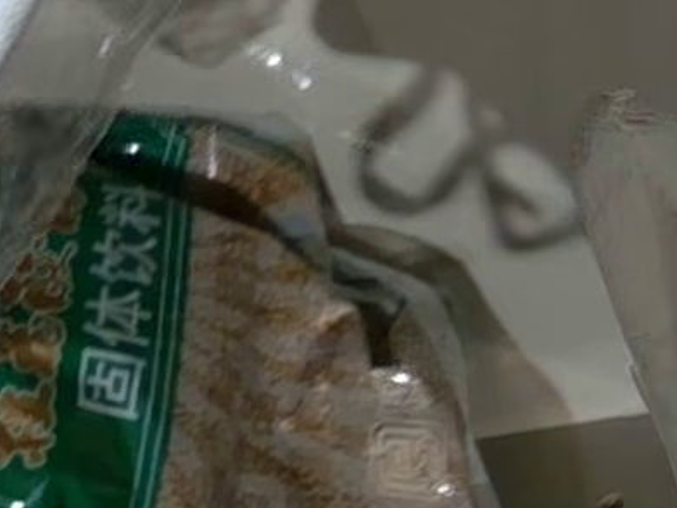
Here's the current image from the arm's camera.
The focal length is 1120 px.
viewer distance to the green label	0.319 metres.
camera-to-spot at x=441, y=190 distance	0.388 metres.
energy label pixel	Not found.
